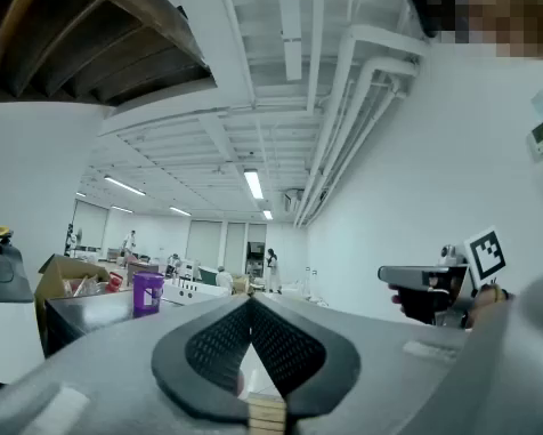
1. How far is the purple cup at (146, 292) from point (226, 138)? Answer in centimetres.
That's roughly 197.3 centimetres.
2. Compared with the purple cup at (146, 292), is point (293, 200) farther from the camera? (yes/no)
yes
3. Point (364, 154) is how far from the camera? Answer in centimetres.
I'd estimate 180.9 centimetres.
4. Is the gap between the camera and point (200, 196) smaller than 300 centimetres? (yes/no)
no
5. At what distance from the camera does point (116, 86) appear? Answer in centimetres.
About 90.4 centimetres.
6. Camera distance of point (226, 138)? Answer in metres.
About 2.060 metres from the camera.
